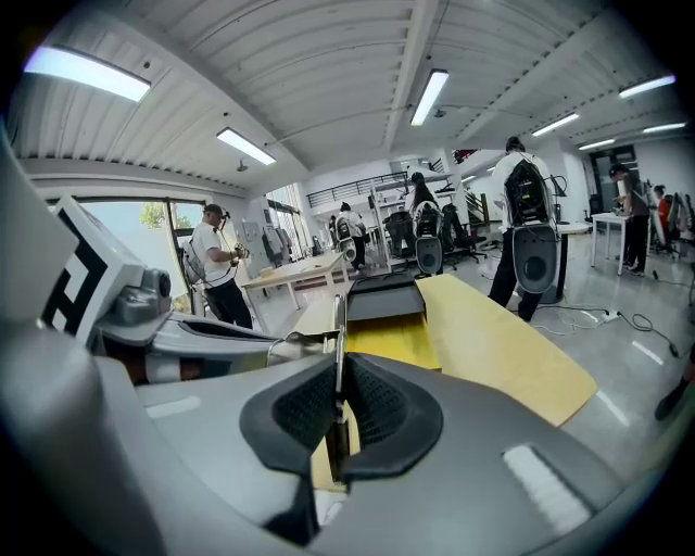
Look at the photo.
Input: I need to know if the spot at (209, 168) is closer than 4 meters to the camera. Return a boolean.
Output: False
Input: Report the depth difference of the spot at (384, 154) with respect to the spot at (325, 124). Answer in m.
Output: Around 3.86 meters
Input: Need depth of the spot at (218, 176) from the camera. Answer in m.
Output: Around 7.72 meters
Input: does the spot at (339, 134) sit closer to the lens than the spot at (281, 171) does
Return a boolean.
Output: True
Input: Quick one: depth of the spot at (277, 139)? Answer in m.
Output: Around 6.11 meters
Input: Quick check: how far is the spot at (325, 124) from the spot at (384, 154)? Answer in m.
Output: Around 5.48 meters
